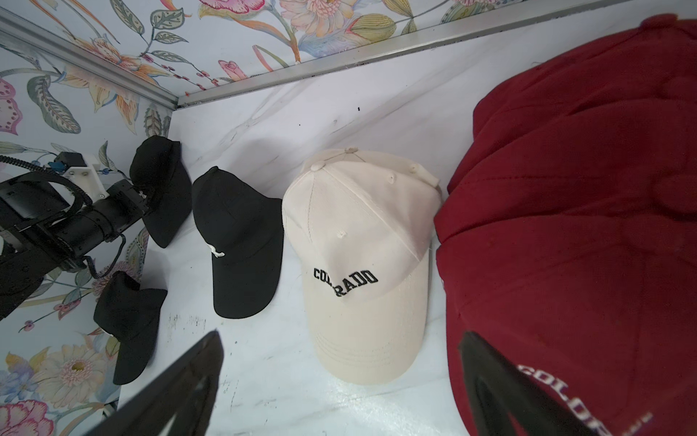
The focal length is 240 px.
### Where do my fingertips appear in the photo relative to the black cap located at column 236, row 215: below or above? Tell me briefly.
In the photo, the fingertips are below the black cap located at column 236, row 215.

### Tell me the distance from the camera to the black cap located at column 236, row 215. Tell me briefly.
Roughly 0.333 m.

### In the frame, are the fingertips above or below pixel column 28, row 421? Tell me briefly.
The fingertips appear above pixel column 28, row 421 in the frame.

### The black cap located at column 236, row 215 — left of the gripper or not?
yes

